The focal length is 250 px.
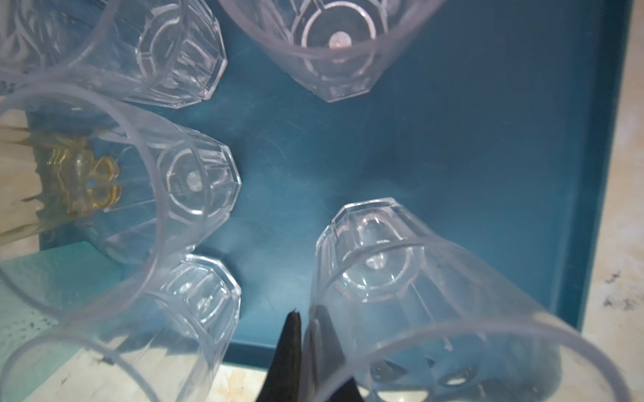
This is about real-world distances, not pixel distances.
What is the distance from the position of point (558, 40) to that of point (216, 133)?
22.0cm

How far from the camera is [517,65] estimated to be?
151mm

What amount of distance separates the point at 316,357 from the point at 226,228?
0.13 m

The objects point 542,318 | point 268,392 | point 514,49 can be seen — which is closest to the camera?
point 268,392

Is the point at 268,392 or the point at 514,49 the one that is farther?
the point at 514,49

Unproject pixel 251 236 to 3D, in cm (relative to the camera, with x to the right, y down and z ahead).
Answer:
(-5.3, 2.4, 18.1)

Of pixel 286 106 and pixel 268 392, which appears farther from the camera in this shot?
pixel 286 106

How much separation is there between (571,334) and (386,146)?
17.1 cm

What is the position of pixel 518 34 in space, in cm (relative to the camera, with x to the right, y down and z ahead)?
(11.7, -9.3, 14.8)

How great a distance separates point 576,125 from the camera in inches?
6.03

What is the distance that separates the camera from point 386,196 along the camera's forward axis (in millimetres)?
168

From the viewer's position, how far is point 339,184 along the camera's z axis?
6.66 inches

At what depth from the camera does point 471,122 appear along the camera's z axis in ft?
0.52

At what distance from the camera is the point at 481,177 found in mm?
162

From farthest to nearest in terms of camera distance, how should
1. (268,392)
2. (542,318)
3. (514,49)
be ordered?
1. (542,318)
2. (514,49)
3. (268,392)

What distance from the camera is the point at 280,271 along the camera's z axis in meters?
0.18

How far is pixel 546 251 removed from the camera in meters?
0.17

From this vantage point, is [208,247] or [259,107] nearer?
[259,107]

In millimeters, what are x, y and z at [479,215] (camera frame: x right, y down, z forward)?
(101, 8, 166)

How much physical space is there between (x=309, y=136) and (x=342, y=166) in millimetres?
29

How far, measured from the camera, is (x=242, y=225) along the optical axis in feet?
0.59

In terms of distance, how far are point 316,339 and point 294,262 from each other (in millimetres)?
99

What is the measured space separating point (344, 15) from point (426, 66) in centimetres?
5.9
